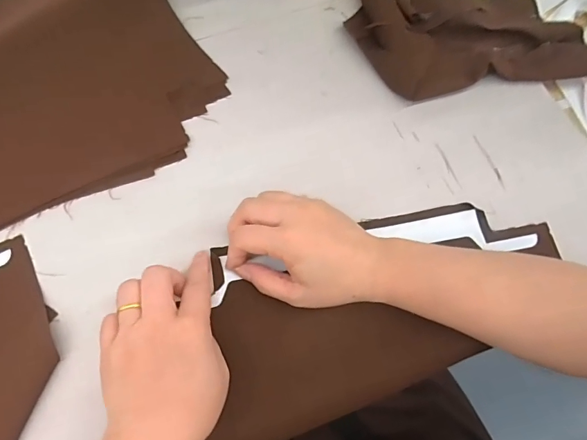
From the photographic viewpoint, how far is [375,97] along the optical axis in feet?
1.305

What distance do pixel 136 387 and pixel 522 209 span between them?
0.343 metres

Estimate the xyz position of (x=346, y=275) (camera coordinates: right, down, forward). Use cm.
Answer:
(3.7, 3.9, 28.5)

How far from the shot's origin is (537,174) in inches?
14.76

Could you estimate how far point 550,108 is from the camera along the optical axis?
397 mm

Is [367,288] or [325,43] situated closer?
[367,288]

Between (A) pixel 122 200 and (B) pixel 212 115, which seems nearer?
(A) pixel 122 200

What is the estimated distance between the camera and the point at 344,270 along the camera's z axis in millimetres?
285

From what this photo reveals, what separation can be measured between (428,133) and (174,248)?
0.259 meters

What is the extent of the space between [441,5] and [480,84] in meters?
0.096

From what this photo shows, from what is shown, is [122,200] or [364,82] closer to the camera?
[122,200]

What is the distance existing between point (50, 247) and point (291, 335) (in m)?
0.213

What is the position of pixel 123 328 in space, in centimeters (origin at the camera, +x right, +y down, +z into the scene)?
(-11.5, 7.3, 26.6)

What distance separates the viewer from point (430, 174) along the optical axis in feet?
1.248

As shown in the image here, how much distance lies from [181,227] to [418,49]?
287mm

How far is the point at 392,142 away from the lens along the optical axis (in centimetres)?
38.7

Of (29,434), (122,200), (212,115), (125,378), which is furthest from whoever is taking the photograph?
(212,115)

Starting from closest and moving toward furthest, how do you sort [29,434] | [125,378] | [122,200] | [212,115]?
[125,378], [29,434], [122,200], [212,115]

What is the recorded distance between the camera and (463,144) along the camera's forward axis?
1.272 ft

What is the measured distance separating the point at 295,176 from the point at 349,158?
0.175ft

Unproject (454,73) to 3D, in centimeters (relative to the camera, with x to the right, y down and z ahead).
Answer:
(15.1, -13.8, 38.6)

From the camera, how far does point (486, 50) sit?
400mm

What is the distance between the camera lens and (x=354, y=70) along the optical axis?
40.8 centimetres
